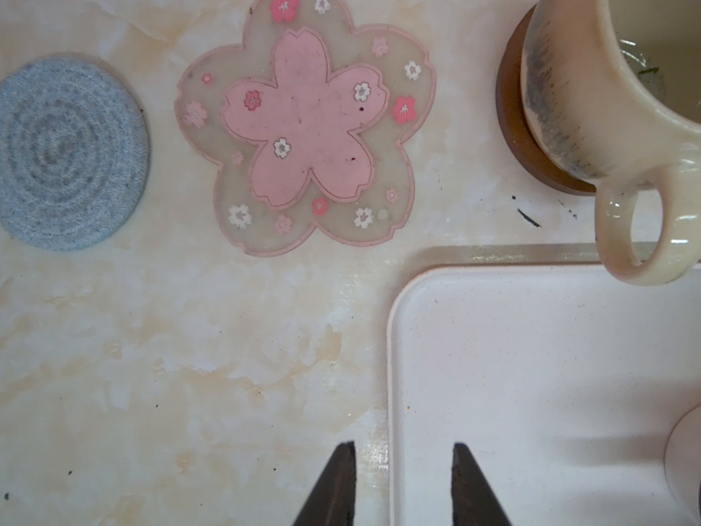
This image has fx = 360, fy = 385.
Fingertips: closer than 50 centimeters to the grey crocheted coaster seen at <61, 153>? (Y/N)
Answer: Y
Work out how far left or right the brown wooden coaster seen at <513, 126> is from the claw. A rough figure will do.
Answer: 6 centimeters right
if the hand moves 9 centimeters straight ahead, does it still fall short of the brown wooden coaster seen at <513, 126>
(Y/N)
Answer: Y
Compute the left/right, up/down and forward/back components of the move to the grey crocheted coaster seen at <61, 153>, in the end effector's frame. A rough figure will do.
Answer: 20 centimeters left / 4 centimeters up / 16 centimeters forward
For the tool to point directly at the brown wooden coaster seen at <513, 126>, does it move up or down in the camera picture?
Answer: Up
